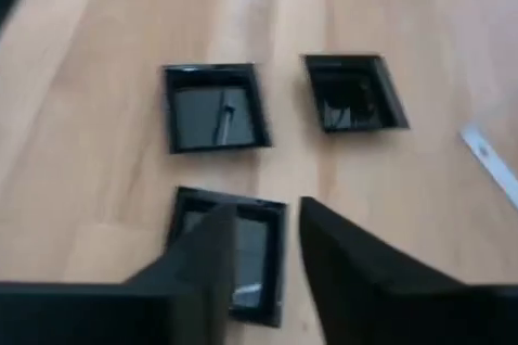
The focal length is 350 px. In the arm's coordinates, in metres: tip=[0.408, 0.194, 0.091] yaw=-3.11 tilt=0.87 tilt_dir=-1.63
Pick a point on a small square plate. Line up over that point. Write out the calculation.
Small square plate: at (357, 101)
Spot straight below the gripper: (233, 264)
Error right in the image ≈ 0.084 m
Error up in the image ≈ 0.107 m
Image right, in the arm's axes = (cos(yaw), sin(yaw)) = (cos(-3.11), sin(-3.11)) = (-1.000, -0.032)
Image up, in the arm's axes = (-sin(yaw), cos(yaw)) = (0.032, -1.000)
Move = error right × image right + error up × image up = 0.084 × (-1.000, -0.032) + 0.107 × (0.032, -1.000) = (-0.081, -0.110) m
New position = tip + move = (0.408, 0.194) + (-0.081, -0.110) = (0.327, 0.084) m
Distance to move = √((-0.081)² + (-0.110)²) = 0.137 m
Lined up to begin with (within 0.02 m)? 0.137 ≥ 0.02, so no
